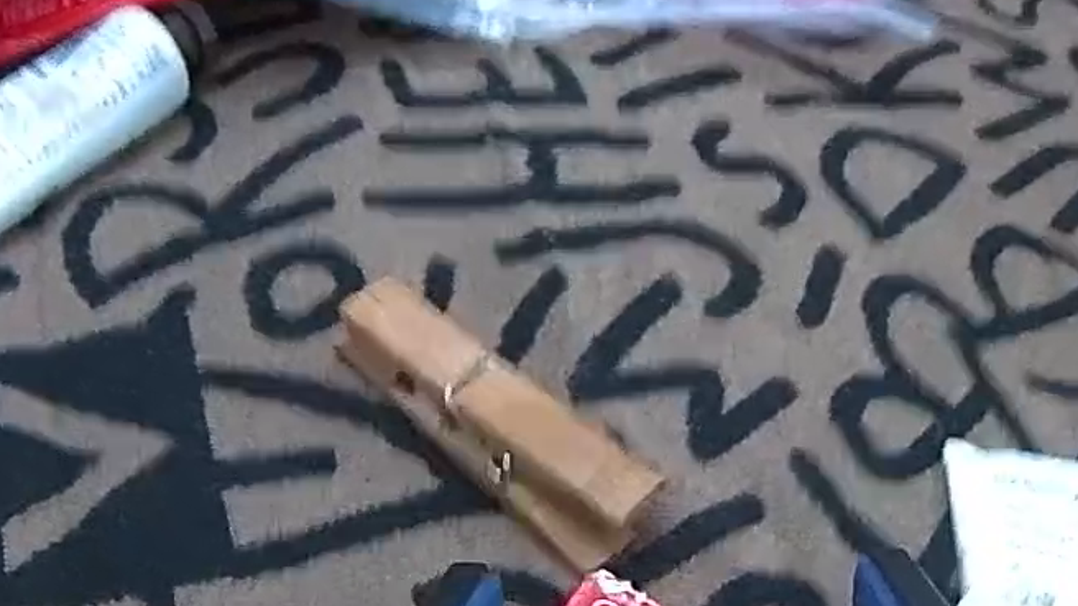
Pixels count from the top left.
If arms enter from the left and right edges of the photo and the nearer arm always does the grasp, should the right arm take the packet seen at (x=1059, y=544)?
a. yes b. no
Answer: a.
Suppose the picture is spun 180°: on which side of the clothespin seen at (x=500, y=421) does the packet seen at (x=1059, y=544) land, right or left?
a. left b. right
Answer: a.
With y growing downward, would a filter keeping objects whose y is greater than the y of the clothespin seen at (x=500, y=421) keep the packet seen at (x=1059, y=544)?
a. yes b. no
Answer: a.
